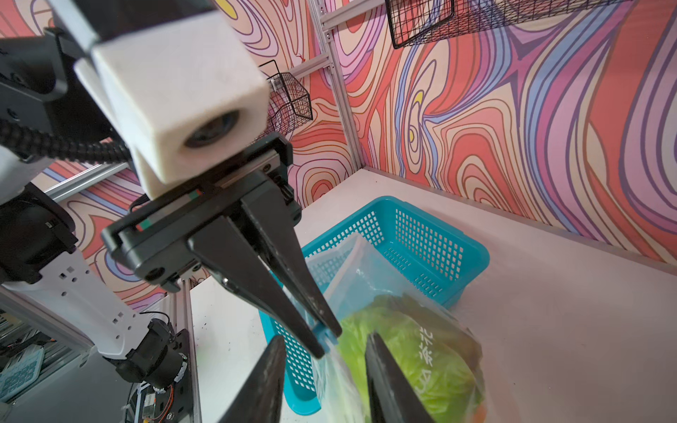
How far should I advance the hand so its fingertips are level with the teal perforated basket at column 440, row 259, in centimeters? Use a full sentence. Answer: Only counting the approach direction, the teal perforated basket at column 440, row 259 is forward of the fingertip plane by 29.8 cm.
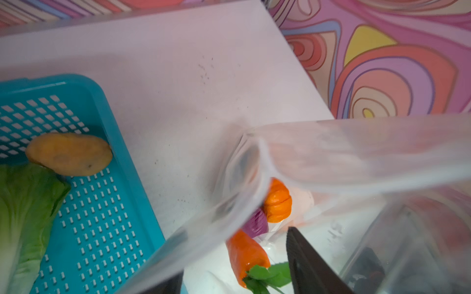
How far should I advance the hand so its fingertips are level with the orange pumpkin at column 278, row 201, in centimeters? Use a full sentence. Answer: Only counting the approach direction, the orange pumpkin at column 278, row 201 is forward of the fingertip plane by 15.1 cm.
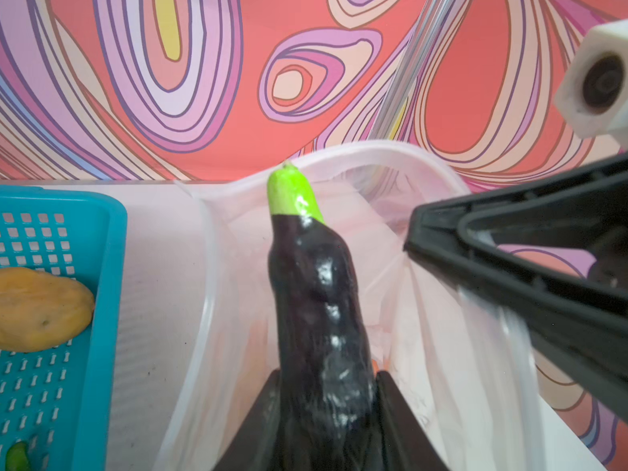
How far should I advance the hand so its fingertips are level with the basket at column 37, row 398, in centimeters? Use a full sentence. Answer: Only counting the approach direction, the basket at column 37, row 398 is forward of the fingertip plane by 8.2 cm.
